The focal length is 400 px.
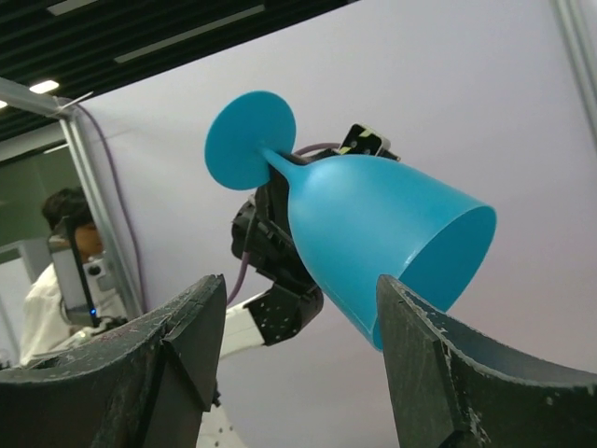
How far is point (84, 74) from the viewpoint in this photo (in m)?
2.75

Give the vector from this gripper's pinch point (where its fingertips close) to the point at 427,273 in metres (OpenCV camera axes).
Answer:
(0.056, 0.000, 0.023)

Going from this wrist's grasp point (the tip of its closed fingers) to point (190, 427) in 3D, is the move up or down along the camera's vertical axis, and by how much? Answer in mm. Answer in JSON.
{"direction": "down", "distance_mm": 32}

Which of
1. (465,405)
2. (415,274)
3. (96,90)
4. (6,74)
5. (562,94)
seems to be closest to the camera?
(465,405)

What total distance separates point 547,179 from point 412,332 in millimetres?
840

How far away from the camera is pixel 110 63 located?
9.030 ft

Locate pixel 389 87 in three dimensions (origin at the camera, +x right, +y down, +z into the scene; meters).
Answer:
(0.183, -0.273, 0.803)

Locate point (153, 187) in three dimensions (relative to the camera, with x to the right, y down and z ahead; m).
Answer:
(-0.305, -0.078, 0.859)

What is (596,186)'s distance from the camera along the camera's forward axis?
779mm

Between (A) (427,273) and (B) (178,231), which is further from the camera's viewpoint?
(B) (178,231)

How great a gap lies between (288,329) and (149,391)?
384 millimetres

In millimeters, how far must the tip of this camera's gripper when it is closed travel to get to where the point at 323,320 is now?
727

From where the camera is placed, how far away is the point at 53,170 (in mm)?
3448

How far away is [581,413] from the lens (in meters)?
0.04

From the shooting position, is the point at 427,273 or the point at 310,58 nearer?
the point at 427,273

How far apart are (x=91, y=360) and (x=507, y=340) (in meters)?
0.91

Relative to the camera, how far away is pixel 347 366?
2.800 feet

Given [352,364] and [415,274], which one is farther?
[352,364]

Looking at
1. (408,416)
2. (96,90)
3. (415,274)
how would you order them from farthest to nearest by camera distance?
1. (96,90)
2. (415,274)
3. (408,416)

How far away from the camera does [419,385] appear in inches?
3.70

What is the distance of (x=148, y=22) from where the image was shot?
8.193 ft

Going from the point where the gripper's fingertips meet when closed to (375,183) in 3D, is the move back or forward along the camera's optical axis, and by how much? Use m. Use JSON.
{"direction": "forward", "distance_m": 0.036}

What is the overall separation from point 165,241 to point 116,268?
116 mm

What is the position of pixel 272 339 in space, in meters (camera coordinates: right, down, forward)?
(-0.029, 0.133, 0.465)

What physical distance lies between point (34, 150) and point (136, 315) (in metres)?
3.28

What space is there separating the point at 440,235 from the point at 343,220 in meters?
0.04

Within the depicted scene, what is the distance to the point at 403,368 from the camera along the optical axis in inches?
4.29
